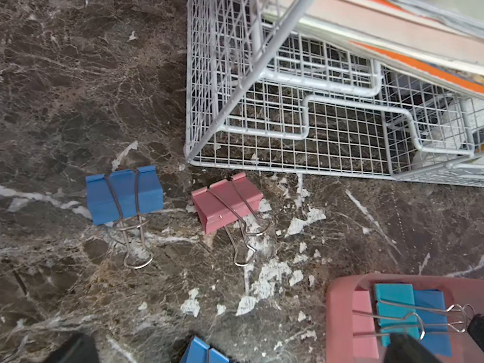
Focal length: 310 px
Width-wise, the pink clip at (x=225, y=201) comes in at 34 millimeters.
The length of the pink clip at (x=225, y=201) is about 52 millimeters.
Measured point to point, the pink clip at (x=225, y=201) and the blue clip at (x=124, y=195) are 74 millimeters apart.
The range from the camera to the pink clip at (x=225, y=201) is 239 millimeters.
